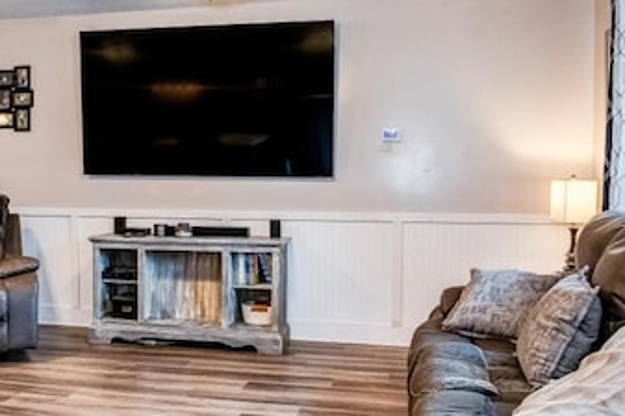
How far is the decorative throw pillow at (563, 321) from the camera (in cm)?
247.9
